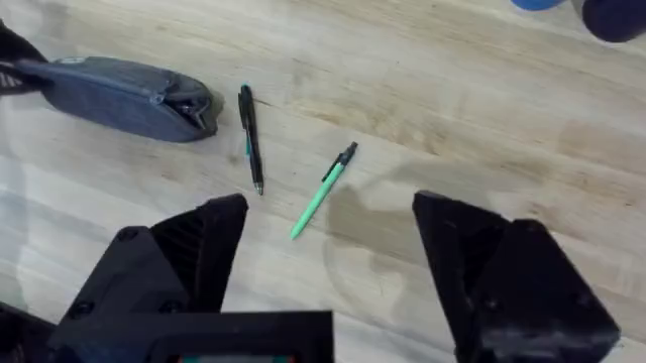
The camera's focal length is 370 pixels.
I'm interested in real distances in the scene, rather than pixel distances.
Can you estimate how far the spot at pixel (255, 186) is from the spot at pixel (556, 97)? Roughly is fine. approx. 380mm
The spot at pixel (611, 240) — depth? Roughly is fine. approx. 426mm
depth from camera for the spot at pixel (556, 97)
Roughly is fine. approx. 438mm
I'd like to know which is nearer the camera: the spot at pixel (52, 227) or the spot at pixel (20, 50). the spot at pixel (20, 50)
If I'm looking through this camera, how far away is the spot at pixel (261, 228)? Roughly is fine. approx. 477mm
Between the spot at pixel (52, 227) and the spot at pixel (622, 107), how far is it? Roughly is fine. approx. 744mm
Range to the spot at pixel (255, 186)? Roughly is fine. approx. 473mm
How much is the distance from the spot at pixel (611, 240) to the spot at pixel (261, 228)? Roughly is fine. approx. 415mm
